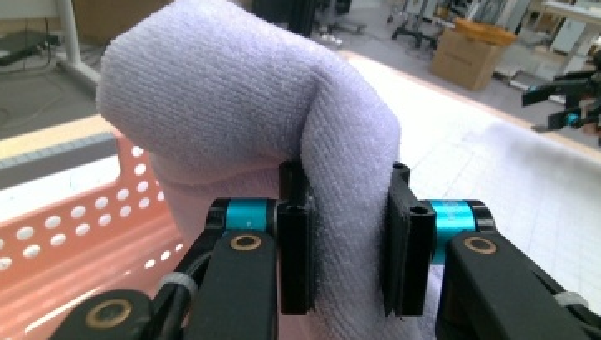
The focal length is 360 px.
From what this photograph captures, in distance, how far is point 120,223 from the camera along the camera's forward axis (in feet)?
0.885

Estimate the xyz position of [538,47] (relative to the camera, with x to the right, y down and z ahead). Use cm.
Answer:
(288.7, -149.1, 429.2)

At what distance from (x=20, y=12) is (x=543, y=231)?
2.012m

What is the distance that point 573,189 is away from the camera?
48.0 cm

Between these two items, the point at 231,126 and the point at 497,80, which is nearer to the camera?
the point at 231,126

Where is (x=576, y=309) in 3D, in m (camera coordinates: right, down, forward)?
(0.048, 0.024, 0.061)

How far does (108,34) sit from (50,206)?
2.314 m

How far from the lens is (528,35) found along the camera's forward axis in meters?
4.380

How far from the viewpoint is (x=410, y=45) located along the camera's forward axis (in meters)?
3.572

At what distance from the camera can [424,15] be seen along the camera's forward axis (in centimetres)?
403.2

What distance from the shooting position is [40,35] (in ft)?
6.515

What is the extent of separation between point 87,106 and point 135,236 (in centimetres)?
159.6

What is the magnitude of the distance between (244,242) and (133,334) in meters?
0.026

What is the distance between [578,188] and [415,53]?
10.290 feet

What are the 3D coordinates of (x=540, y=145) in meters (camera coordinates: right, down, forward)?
(0.396, -0.041, 0.585)

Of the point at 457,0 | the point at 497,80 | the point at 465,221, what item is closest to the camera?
the point at 465,221

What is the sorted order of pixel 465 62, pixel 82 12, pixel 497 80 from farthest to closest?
1. pixel 497 80
2. pixel 465 62
3. pixel 82 12

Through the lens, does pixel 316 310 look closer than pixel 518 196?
Yes

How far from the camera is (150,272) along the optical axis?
0.265 metres

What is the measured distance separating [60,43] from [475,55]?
107.20 inches

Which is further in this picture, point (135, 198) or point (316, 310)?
point (135, 198)

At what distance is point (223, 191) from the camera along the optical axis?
11.3 cm

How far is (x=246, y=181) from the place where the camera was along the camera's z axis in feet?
0.352
